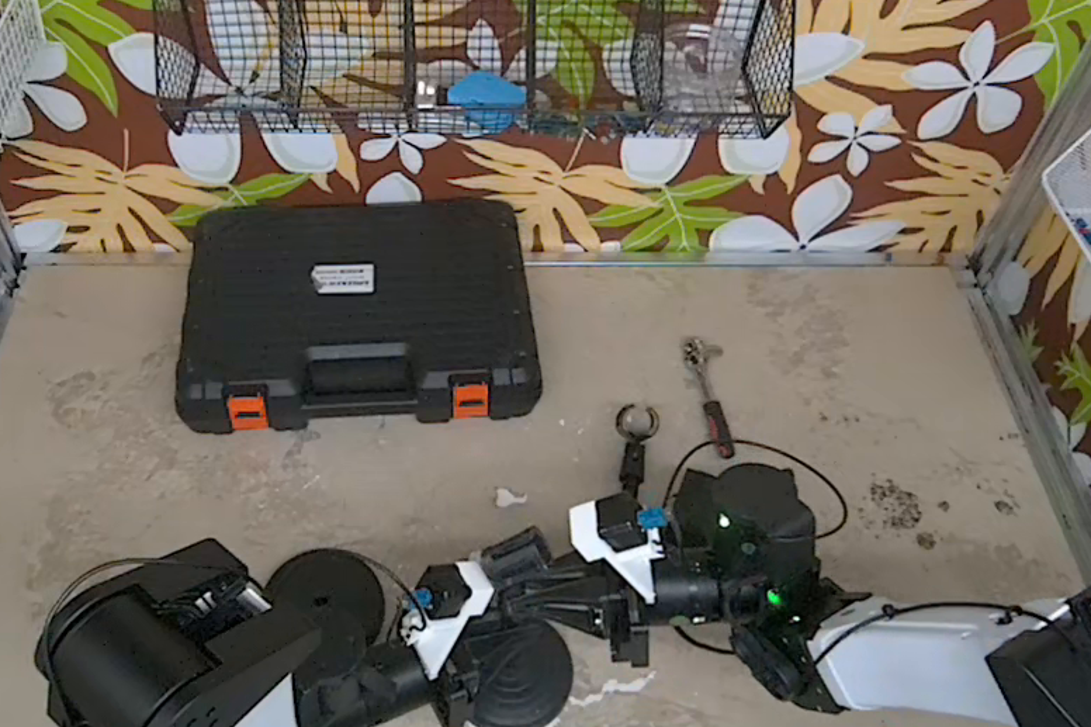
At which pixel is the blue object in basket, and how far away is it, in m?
(491, 101), 0.965 m
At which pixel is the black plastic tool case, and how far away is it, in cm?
(291, 311), 108.7 cm
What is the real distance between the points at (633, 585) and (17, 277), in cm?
86.8
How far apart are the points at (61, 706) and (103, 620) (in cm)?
5.2
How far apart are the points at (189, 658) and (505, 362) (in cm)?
56.4
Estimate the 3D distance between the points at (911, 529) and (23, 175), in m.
1.02
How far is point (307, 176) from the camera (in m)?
1.19
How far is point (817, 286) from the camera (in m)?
1.21
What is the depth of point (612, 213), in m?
1.23
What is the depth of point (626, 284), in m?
1.22
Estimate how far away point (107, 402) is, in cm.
110.2
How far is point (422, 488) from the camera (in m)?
1.04
